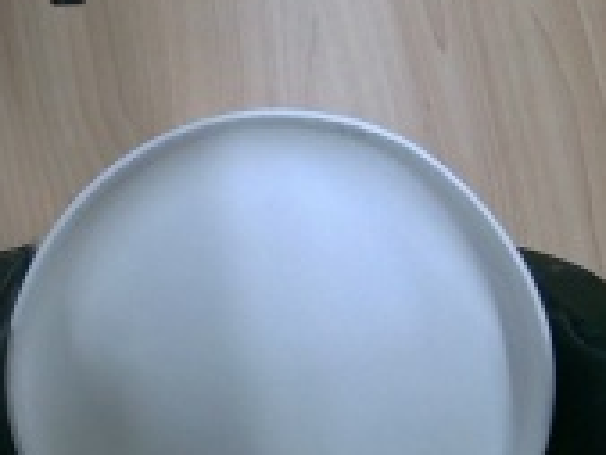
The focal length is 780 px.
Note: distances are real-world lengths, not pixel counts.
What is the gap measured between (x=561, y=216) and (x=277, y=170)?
332mm

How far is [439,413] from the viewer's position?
0.263ft

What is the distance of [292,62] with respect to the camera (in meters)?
0.38

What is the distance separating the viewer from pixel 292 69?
37.7 centimetres

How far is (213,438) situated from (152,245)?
21 millimetres

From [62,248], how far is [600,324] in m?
0.05

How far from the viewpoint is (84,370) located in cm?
7.7

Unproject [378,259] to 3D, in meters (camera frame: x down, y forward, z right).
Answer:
(0.003, 0.081, 0.007)

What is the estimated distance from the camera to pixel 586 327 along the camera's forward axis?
81 millimetres

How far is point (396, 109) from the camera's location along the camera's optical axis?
0.38 m

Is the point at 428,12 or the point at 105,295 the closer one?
the point at 105,295

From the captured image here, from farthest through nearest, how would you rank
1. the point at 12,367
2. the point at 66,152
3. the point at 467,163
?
the point at 467,163
the point at 66,152
the point at 12,367

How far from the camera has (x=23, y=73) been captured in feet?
1.17

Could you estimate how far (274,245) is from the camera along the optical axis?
8.0cm

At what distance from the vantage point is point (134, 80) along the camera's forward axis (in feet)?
1.20

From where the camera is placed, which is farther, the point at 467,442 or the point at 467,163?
the point at 467,163

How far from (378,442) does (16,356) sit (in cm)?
3.7

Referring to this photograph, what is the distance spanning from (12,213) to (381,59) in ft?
0.62

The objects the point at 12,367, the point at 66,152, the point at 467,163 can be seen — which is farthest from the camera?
the point at 467,163

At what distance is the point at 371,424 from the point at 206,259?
0.077 feet

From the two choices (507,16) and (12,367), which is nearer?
(12,367)

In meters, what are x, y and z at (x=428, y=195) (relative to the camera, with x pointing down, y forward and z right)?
(-0.003, 0.081, 0.012)

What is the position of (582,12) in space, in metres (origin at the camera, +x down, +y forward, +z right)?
(-0.103, 0.400, 0.133)
